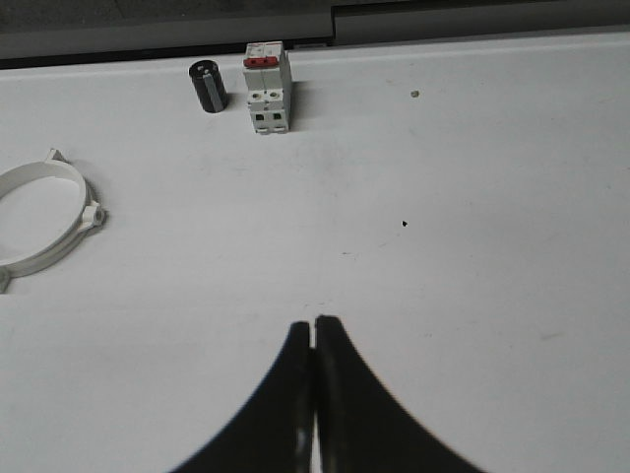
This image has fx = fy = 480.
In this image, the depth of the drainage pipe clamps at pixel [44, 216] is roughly 46 cm.
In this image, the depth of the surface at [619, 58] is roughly 51 cm.
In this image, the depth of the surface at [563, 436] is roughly 31 cm.
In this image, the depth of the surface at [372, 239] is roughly 41 cm.
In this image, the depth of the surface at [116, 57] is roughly 60 cm.
